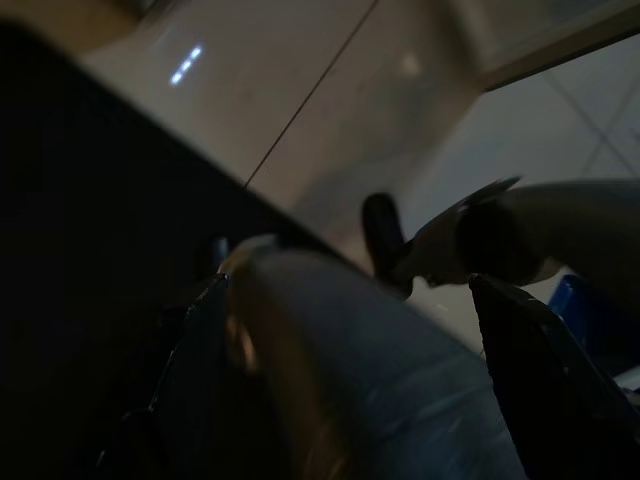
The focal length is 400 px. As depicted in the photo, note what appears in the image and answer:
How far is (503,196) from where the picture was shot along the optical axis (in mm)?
353

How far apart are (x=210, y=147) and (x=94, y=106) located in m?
0.160

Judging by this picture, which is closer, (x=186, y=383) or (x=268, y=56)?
(x=186, y=383)

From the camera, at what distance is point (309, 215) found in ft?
2.157

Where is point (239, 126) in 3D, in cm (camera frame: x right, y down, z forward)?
(-12.4, -17.5, 61.2)

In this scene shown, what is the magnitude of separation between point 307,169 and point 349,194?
0.275ft

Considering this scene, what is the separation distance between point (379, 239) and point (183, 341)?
23.65 inches

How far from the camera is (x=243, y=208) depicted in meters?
0.589

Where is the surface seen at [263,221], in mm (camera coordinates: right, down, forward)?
(-84, -29, 597)

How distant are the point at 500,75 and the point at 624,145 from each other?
1.623 feet

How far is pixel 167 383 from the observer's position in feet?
0.228

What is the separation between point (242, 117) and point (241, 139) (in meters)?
0.033

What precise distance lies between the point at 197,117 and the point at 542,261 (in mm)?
495

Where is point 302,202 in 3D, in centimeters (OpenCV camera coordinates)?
(-2.9, -6.2, 65.1)

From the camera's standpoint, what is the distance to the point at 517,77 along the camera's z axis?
668mm

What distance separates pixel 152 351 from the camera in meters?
0.073

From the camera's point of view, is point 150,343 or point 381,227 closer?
point 150,343

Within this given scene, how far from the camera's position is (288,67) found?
0.623m

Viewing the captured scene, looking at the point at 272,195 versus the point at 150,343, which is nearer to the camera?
the point at 150,343

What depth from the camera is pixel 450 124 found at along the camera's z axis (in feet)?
2.392

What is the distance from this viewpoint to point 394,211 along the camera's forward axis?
68.8 cm
